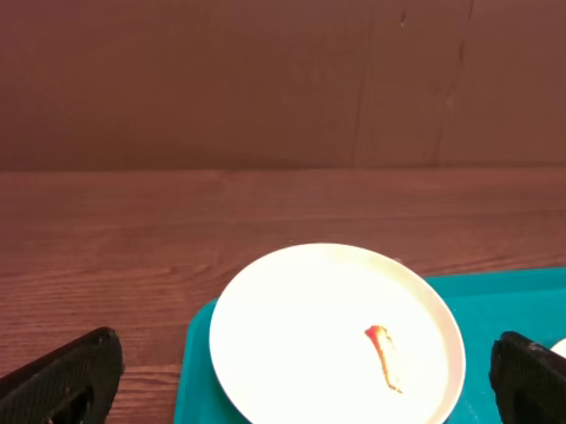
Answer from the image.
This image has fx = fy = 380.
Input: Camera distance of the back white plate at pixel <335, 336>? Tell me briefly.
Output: The back white plate at pixel <335, 336> lies at roughly 0.303 m from the camera.
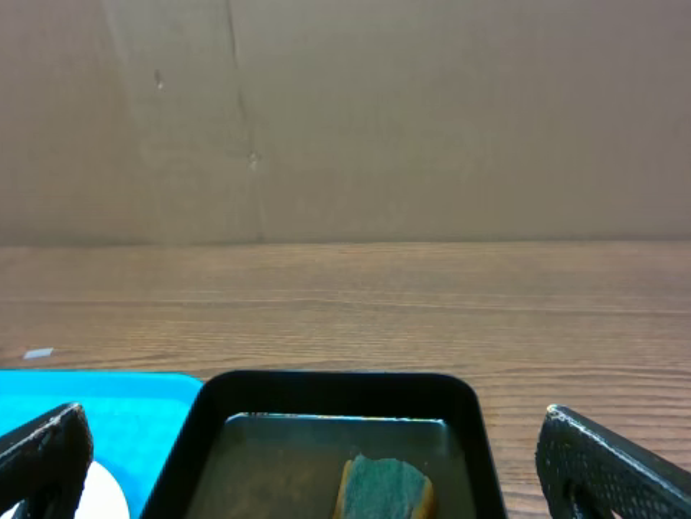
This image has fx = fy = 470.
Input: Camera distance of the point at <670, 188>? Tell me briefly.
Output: The point at <670, 188> lies at roughly 0.568 m from the camera.
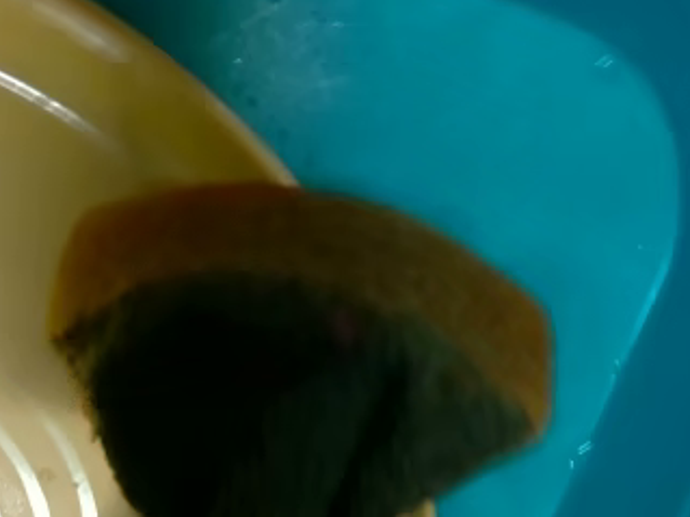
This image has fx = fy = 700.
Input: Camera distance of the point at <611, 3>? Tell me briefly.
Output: The point at <611, 3> lies at roughly 0.112 m from the camera.
